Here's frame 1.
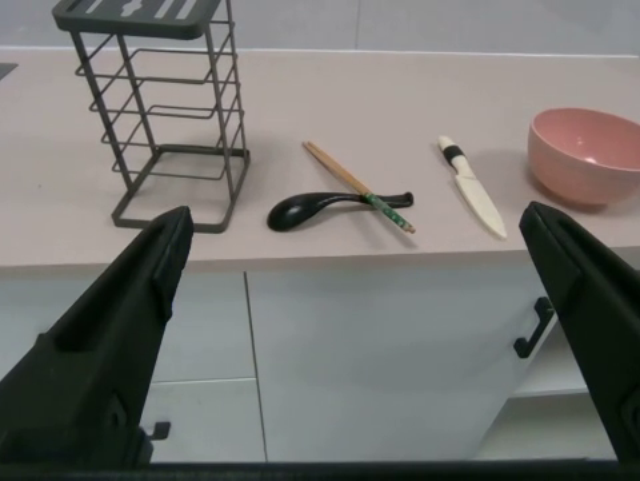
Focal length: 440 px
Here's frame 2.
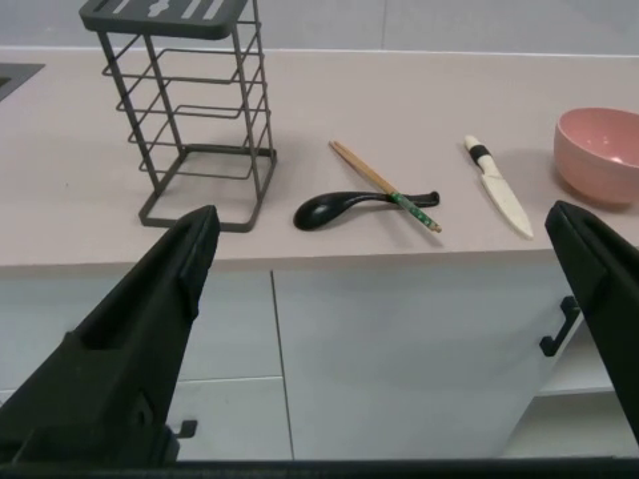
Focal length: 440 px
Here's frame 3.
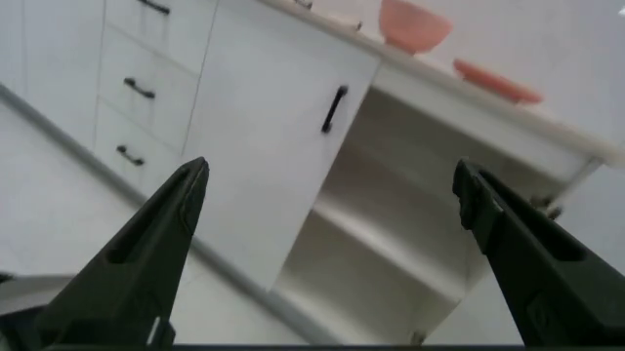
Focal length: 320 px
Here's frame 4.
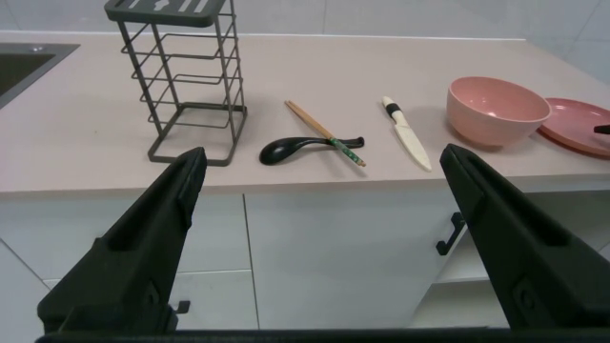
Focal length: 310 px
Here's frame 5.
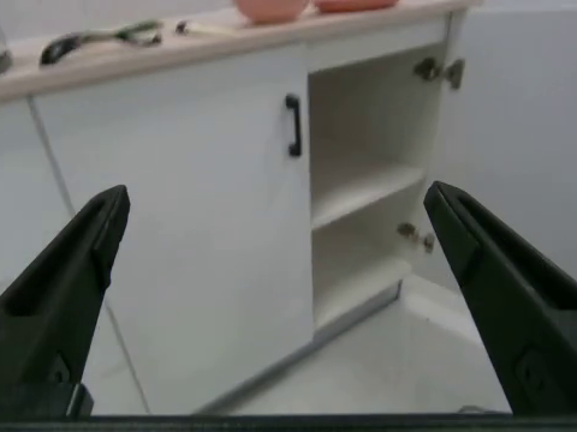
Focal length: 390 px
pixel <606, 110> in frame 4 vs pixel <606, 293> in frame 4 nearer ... pixel <606, 293> in frame 4
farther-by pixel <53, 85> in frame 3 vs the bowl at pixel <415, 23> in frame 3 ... 51.6 centimetres
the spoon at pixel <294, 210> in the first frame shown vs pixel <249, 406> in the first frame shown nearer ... the spoon at pixel <294, 210> in the first frame shown
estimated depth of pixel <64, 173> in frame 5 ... 46.6 centimetres
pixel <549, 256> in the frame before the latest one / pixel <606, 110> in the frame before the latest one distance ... 72.7 centimetres
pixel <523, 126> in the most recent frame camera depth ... 80.3 centimetres
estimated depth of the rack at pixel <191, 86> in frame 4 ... 61.9 centimetres
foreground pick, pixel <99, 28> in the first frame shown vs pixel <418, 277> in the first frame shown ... pixel <99, 28> in the first frame shown
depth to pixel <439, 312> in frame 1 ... 51.5 centimetres
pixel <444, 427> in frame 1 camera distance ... 73.3 centimetres
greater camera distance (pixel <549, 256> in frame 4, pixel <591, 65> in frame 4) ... pixel <591, 65> in frame 4
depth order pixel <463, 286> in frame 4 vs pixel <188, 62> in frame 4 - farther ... pixel <463, 286> in frame 4
